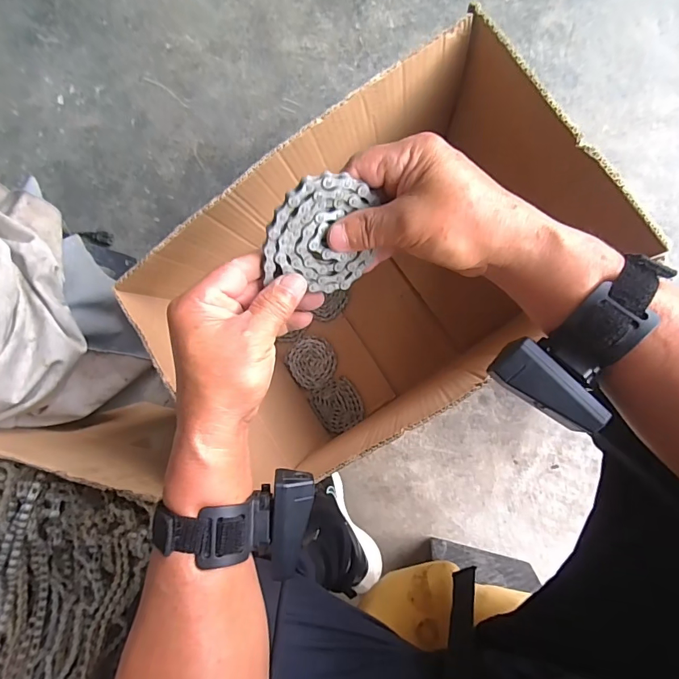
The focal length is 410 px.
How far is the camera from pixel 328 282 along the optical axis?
309mm

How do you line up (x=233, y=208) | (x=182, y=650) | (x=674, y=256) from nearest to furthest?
1. (x=182, y=650)
2. (x=233, y=208)
3. (x=674, y=256)

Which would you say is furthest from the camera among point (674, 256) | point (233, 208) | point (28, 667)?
point (674, 256)

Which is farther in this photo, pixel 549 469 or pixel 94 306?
pixel 549 469

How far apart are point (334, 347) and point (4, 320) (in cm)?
48.5

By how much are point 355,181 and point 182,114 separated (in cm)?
75.7

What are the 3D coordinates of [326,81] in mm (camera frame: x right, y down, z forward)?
(-26, -499, 801)

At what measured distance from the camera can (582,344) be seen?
0.242 meters

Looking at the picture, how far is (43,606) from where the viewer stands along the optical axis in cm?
51.9

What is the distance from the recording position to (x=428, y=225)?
247 millimetres

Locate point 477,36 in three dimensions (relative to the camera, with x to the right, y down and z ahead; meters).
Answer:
(0.132, -0.290, 0.396)

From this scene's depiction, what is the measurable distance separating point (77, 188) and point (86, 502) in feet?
2.327

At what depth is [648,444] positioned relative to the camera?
0.259 meters

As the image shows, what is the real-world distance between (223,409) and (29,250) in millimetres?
445

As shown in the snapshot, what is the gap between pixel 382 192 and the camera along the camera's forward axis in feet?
0.918

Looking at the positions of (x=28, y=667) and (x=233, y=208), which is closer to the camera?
(x=233, y=208)

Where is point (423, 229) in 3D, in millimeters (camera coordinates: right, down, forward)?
(50, -66, 248)

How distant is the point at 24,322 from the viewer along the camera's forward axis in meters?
0.512

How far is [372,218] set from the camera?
0.266 metres

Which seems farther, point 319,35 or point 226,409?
point 319,35

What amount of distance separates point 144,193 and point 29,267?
0.402 metres

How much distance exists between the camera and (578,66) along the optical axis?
0.723 m

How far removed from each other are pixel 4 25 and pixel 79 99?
256 mm
